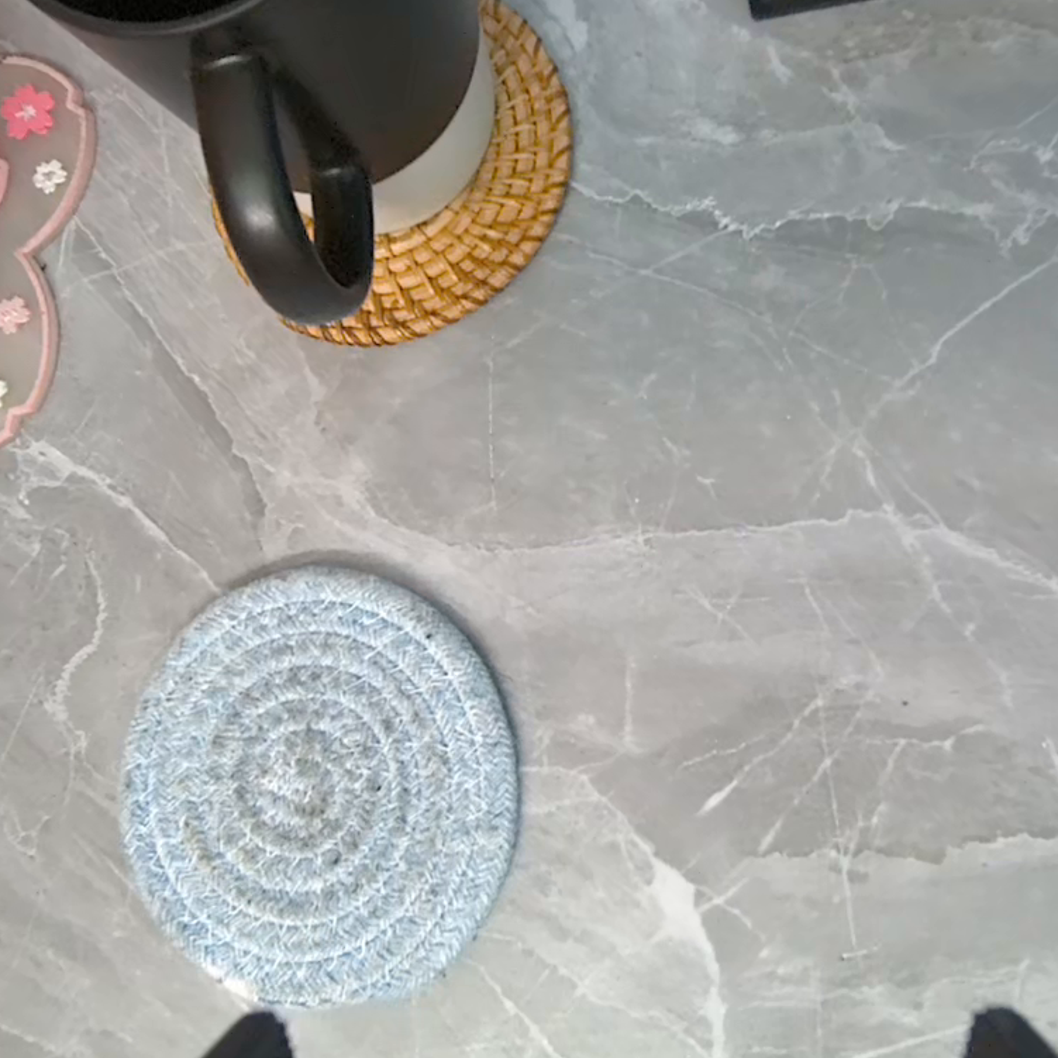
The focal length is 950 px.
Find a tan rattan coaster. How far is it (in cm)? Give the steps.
Position in the image: (447, 259)
Edge pixels: (378, 346), (548, 57)
Size in the image = √((548 - 378)² + (346 - 57)²) = 335 px
Real size ≈ 9.1 cm
Distance from the camera = focal length · real size / size in the image = 950 · 9.1 / 335 = 25.8 cm
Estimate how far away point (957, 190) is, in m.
0.257
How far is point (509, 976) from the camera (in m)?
0.240
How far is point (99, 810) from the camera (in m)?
0.259
